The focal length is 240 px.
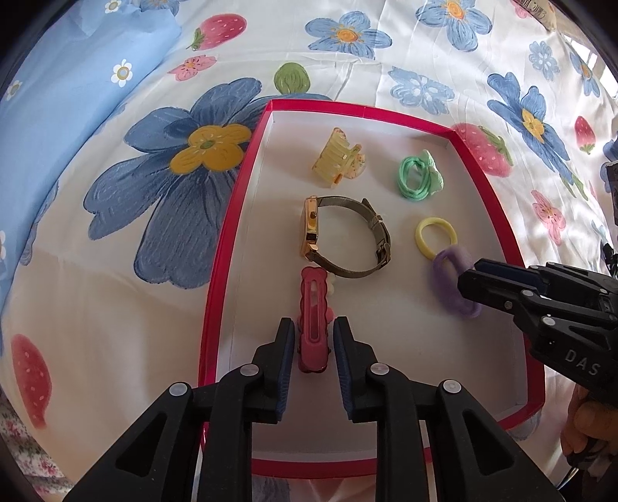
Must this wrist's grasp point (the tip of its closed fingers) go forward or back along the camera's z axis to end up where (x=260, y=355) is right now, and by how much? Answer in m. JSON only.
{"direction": "back", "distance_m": 0.038}

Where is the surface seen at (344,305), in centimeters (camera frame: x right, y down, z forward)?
(1.8, 2.4, 13.9)

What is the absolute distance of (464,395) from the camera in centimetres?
5.9

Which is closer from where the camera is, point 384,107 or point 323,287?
point 323,287

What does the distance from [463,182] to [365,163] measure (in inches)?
4.16

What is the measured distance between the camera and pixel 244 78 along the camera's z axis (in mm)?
242

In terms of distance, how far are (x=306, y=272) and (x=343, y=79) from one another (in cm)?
28.7

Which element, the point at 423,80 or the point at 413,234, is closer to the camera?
the point at 413,234

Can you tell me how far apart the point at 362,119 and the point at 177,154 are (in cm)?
19.3

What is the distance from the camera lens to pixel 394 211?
0.572 feet

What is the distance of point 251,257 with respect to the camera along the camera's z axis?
0.15 meters

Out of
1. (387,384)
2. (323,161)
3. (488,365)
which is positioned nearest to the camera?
(387,384)

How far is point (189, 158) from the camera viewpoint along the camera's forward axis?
187 millimetres

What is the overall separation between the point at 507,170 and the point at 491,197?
127mm

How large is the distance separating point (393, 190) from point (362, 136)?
0.239ft

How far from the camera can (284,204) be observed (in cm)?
16.7

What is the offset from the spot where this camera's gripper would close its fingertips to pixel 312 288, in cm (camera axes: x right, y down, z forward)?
(0.0, -2.2, 0.3)

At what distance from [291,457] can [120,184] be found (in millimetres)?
266

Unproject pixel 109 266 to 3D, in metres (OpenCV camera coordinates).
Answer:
(-0.155, 0.001, 0.132)

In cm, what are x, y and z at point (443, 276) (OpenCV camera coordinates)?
(8.8, 0.8, 14.4)

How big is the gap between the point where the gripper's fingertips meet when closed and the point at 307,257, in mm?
42

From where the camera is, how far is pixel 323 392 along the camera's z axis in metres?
0.11

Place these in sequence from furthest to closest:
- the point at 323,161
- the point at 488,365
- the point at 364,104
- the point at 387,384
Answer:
the point at 364,104 > the point at 323,161 > the point at 488,365 > the point at 387,384

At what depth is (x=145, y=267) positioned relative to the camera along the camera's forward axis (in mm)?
138

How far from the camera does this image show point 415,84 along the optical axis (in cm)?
25.6

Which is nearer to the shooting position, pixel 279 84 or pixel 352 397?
pixel 352 397

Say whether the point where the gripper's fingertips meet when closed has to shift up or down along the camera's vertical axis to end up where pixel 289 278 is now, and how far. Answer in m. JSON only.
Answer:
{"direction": "up", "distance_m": 0.027}
